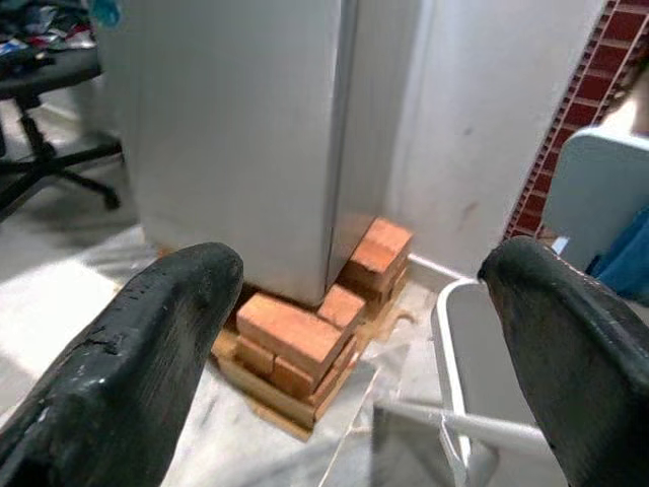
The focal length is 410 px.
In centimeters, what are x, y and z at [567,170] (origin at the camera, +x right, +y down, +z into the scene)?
(34.7, -9.4, 57.8)

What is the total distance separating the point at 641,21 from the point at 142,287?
2.690 feet

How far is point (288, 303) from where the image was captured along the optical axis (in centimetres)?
82.1

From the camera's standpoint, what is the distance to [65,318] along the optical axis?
98.0 cm

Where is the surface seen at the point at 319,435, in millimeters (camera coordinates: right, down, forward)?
(-4, 390, 809)

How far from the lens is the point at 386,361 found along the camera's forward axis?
0.940 meters

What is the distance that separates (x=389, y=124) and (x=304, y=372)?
1.723 ft

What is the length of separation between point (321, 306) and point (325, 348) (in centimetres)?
9.2

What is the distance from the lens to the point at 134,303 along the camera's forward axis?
67 millimetres

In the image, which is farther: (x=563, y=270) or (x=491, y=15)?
(x=491, y=15)

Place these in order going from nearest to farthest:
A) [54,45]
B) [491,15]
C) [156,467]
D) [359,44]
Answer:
[156,467] < [359,44] < [491,15] < [54,45]

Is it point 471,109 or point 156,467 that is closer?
point 156,467

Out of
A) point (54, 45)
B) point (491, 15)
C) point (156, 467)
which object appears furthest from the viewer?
point (54, 45)

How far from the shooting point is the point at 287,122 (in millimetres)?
587

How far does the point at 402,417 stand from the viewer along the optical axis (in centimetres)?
84.3

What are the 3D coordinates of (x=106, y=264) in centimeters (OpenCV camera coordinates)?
(-59.3, 7.3, 113.2)

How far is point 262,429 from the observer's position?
811 millimetres

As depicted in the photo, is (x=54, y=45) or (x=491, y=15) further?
(x=54, y=45)

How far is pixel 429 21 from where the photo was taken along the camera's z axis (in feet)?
2.619

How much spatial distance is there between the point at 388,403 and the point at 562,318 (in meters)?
0.804

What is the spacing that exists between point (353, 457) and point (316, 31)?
72.9 centimetres

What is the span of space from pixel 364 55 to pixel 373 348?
0.649 metres

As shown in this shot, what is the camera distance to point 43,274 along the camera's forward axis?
108.9cm
